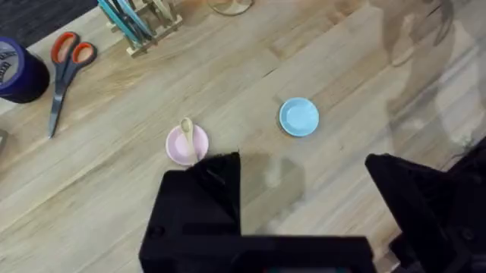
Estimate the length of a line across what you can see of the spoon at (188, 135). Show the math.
Actual size ≈ 8.3 cm
Opposite edges: (186, 117), (191, 160)
Apparent size = sqrt((191 - 186)^2 + (160 - 117)^2) = 43 px
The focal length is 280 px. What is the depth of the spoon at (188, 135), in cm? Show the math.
Distance from the camera = focal length * actual size / apparent size = 280 * 8.3 / 43 = 54.0 cm
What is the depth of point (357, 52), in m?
0.59
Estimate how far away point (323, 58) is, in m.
0.58
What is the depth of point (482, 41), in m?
0.62
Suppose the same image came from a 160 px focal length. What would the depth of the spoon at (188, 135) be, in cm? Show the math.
Distance from the camera = focal length * actual size / apparent size = 160 * 8.3 / 43 = 30.9 cm
